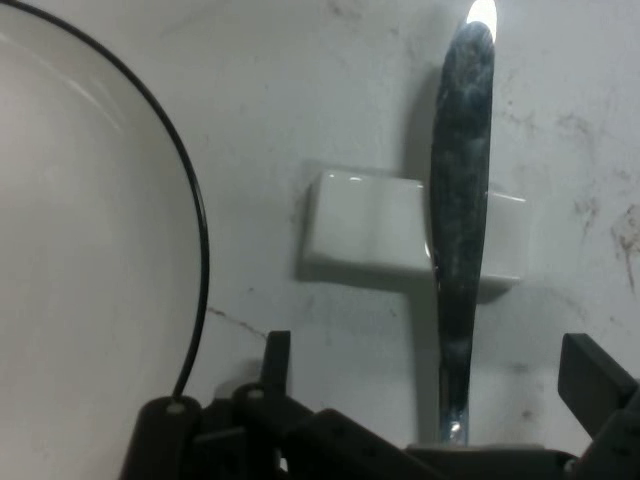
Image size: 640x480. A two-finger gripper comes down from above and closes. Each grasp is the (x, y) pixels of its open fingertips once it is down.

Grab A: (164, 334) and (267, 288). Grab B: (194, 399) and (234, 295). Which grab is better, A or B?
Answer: A

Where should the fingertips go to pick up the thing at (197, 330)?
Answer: [[176, 293], [261, 288]]

